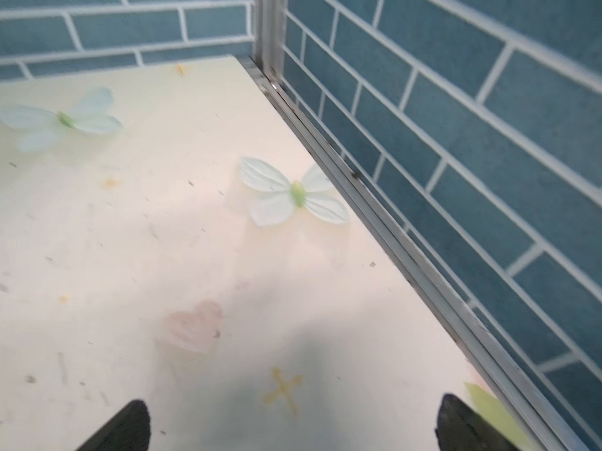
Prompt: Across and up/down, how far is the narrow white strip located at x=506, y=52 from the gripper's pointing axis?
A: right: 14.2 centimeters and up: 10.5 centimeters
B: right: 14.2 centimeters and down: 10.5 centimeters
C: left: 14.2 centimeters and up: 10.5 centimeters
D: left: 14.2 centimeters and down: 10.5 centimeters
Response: A

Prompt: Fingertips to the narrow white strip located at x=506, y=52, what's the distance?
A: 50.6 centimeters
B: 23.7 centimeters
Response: B

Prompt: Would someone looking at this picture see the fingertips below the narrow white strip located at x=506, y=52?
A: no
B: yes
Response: B

